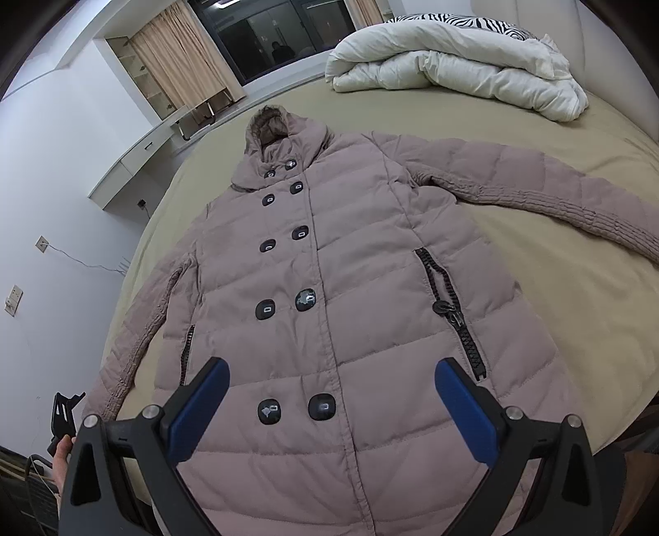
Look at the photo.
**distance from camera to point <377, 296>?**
24.0 cm.

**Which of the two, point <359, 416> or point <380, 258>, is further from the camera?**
Point <380, 258>.

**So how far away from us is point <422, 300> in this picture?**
22.2 cm.

